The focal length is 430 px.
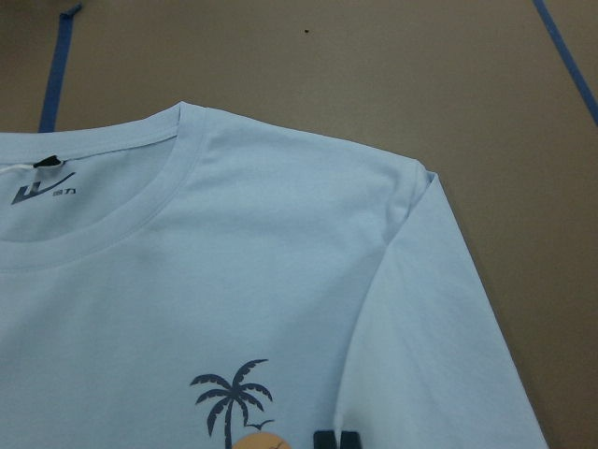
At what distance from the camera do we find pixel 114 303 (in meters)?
0.239

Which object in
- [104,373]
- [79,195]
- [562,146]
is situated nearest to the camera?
[104,373]

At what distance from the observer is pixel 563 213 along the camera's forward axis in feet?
0.943

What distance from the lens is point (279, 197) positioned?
27.7 centimetres

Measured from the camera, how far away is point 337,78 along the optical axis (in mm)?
329

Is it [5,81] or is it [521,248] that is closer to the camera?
[521,248]

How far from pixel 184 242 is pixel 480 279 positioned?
18.0 centimetres

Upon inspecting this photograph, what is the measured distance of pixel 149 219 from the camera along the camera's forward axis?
26.4 cm

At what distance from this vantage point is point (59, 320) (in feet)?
0.762

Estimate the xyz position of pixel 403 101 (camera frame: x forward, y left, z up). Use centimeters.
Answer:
(32.3, -7.7, 9.1)

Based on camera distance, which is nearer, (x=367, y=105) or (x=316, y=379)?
(x=316, y=379)

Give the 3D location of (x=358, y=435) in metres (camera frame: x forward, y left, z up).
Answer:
(0.198, -0.027, -0.097)

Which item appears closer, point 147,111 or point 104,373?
point 104,373

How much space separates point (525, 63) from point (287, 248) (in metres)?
0.257

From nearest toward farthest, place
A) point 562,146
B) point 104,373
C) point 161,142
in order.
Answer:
1. point 104,373
2. point 161,142
3. point 562,146

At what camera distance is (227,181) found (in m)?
0.280

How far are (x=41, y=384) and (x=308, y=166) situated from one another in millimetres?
196

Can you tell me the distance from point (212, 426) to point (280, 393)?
0.037 m

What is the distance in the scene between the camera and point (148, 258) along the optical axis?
25.2 cm

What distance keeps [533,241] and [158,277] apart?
233 millimetres

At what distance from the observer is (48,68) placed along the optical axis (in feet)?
1.025

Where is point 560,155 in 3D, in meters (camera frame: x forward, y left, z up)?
(0.310, -0.187, 0.048)

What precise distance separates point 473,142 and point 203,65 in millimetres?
207
